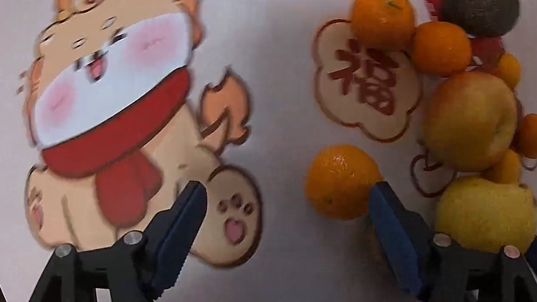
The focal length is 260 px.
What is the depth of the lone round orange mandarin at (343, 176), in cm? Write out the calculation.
Real span ≈ 3.9 cm
Endpoints: (325, 216), (357, 147)
Span in the image = √((357 - 325)² + (216 - 147)²) = 76 px
Distance from the camera = focal length × real span / span in the image = 260 × 3.9 / 76 = 13.3 cm
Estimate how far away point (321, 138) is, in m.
0.160
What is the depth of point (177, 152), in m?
0.152
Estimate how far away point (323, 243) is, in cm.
14.9
